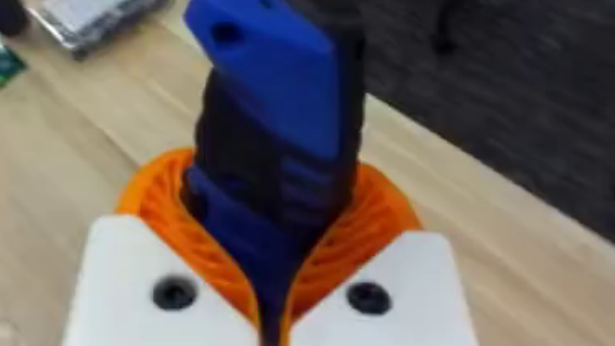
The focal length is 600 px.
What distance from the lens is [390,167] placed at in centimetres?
72.3

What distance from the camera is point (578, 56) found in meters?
2.060

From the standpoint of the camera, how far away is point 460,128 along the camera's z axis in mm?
1928

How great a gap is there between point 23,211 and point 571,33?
1950 mm

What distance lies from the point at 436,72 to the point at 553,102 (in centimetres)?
37.3

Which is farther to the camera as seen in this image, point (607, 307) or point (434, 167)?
point (434, 167)

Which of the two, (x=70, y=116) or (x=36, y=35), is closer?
(x=70, y=116)

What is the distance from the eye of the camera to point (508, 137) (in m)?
1.899

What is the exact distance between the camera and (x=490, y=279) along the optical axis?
2.115ft

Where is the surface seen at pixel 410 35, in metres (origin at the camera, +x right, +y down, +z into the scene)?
(0.366, -0.498, 2.165)

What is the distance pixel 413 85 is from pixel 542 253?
1439mm

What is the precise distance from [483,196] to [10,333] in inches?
21.49

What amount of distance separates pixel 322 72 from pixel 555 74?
2067 mm

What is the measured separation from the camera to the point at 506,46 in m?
2.102

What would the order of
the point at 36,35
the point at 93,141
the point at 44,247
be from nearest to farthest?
the point at 44,247 → the point at 93,141 → the point at 36,35

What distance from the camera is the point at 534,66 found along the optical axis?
80.66 inches

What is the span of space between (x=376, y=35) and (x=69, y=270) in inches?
67.25

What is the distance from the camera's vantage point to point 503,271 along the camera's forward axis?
0.648m

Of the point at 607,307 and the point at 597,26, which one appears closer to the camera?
the point at 607,307

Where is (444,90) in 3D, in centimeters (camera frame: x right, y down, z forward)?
(45.0, -27.5, 201.6)

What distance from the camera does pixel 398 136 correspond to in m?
0.748

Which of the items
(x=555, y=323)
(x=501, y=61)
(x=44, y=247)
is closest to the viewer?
(x=555, y=323)

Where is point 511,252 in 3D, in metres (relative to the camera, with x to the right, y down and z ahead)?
(0.213, 0.083, 0.659)
